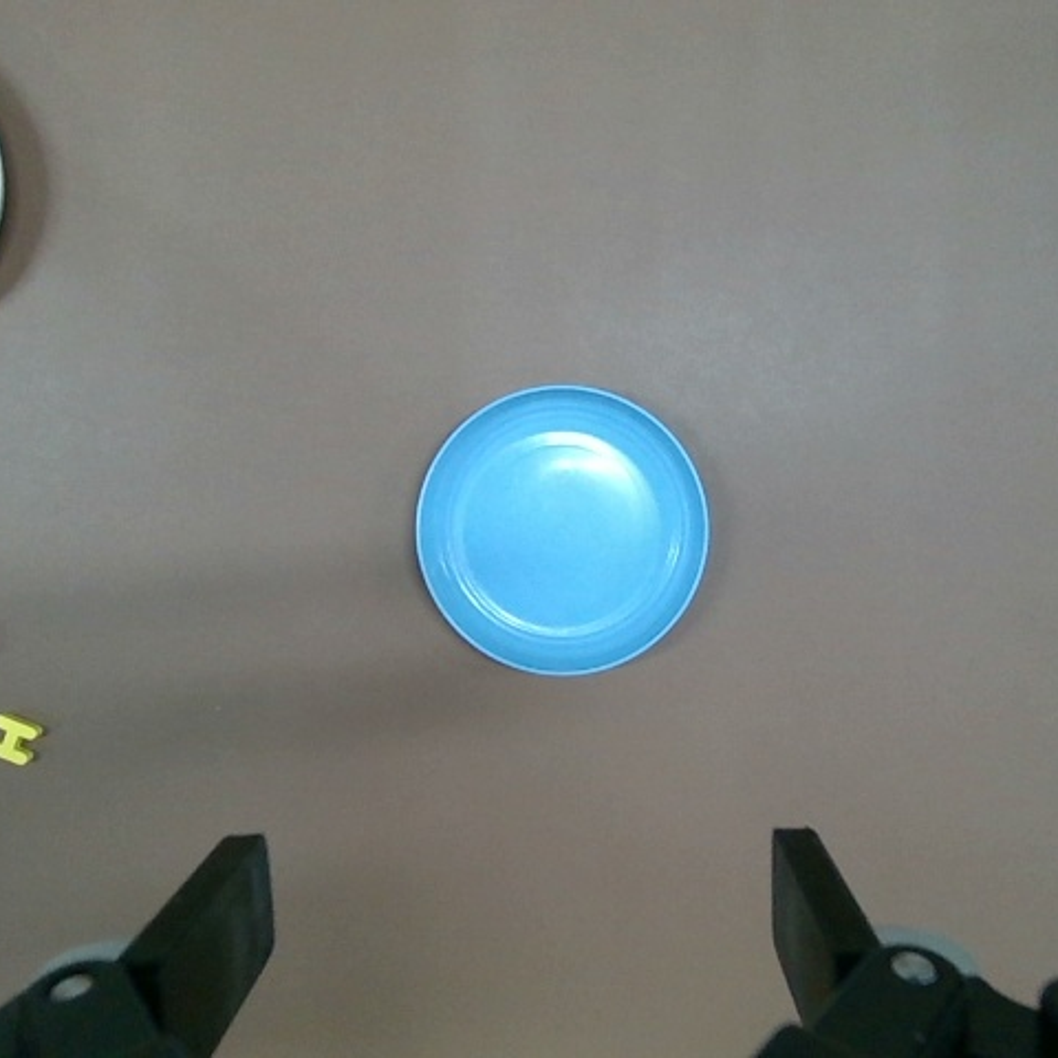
width of the blue plate near [560, 532]? 7.9 inches.
From this vantage point, how far off is the blue plate near [560, 532]? 23.5 inches.
